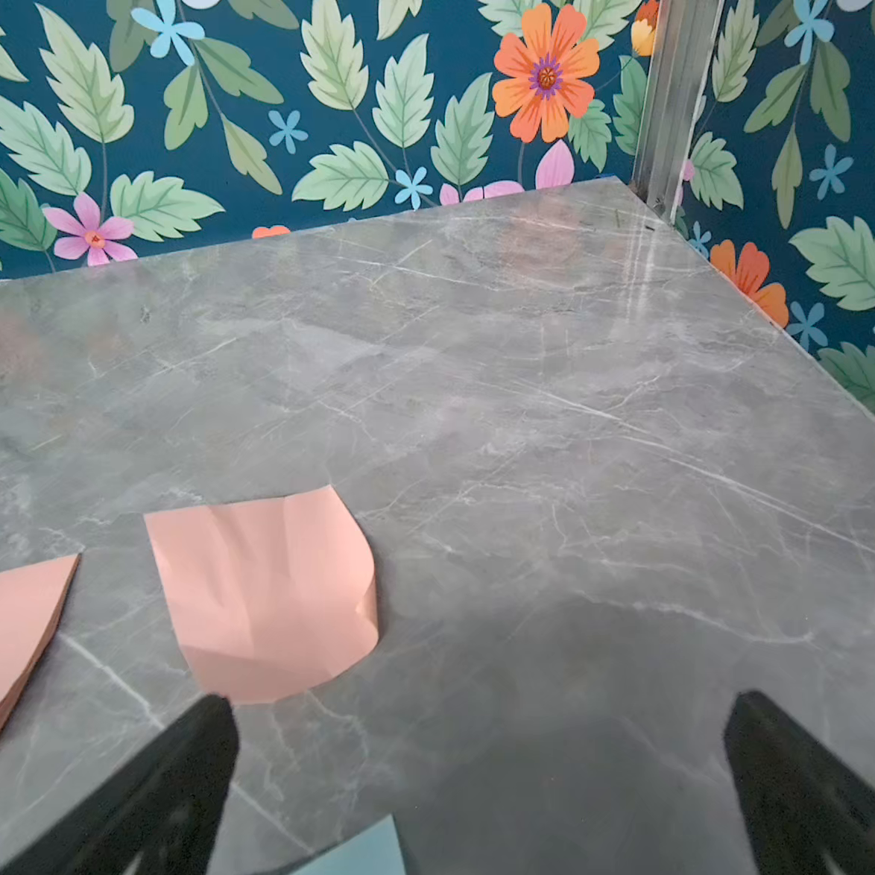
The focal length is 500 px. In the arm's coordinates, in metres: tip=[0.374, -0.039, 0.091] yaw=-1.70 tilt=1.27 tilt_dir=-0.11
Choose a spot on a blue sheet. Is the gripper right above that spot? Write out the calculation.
Blue sheet: pixel (349, 858)
Where the gripper would land: (487, 821)
Offset right in the image: about -0.040 m
Offset up in the image: about -0.008 m
Image right, in the arm's axes = (cos(yaw), sin(yaw)) = (cos(-1.70), sin(-1.70)) = (-0.129, -0.992)
Image up, in the arm's axes = (-sin(yaw), cos(yaw)) = (0.992, -0.129)
Move = offset right * image right + offset up * image up = -0.040 * (-0.129, -0.992) + (-0.008) * (0.992, -0.129) = (-0.003, 0.041) m
Goal = tip + move = (0.374, -0.039) + (-0.003, 0.041) = (0.371, 0.002) m
Distance to move = sqrt((-0.003)^2 + 0.041^2) = 0.041 m
Lined up (within 0.02 m)? 0.041 >= 0.02, so no
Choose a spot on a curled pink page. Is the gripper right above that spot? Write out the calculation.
Curled pink page: pixel (272, 595)
Where the gripper would land: (487, 821)
Offset right in the image: about -0.076 m
Offset up in the image: about 0.061 m
Image right, in the arm's axes = (cos(yaw), sin(yaw)) = (cos(-1.70), sin(-1.70)) = (-0.129, -0.992)
Image up, in the arm's axes = (-sin(yaw), cos(yaw)) = (0.992, -0.129)
Move = offset right * image right + offset up * image up = -0.076 * (-0.129, -0.992) + 0.061 * (0.992, -0.129) = (0.070, 0.068) m
Goal = tip + move = (0.374, -0.039) + (0.070, 0.068) = (0.444, 0.029) m
Distance to move = sqrt(0.070^2 + 0.068^2) = 0.098 m
Lined up (within 0.02 m)? 0.098 >= 0.02, so no
